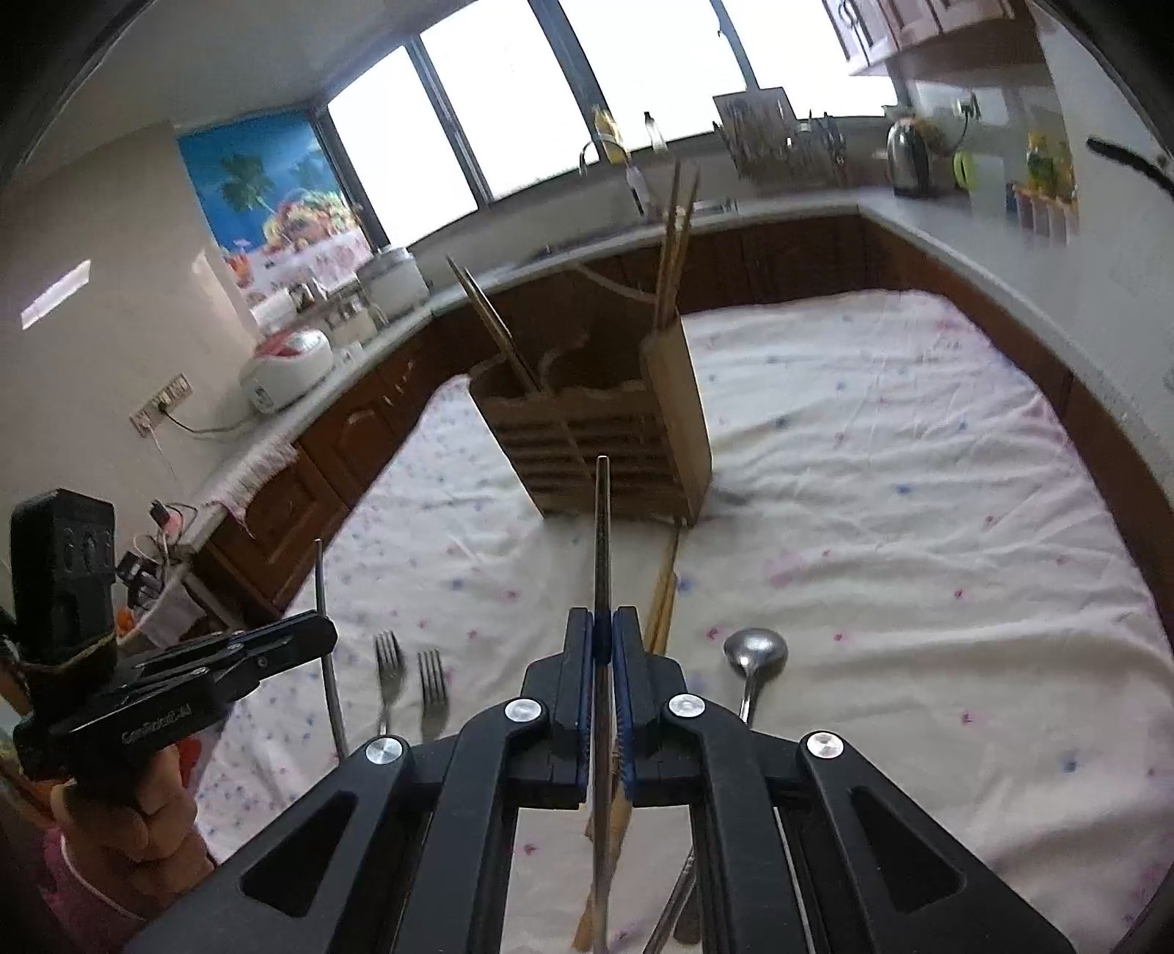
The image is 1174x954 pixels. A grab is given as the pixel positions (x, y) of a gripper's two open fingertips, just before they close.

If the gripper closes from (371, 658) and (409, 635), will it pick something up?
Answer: Yes

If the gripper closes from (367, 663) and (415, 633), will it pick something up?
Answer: Yes

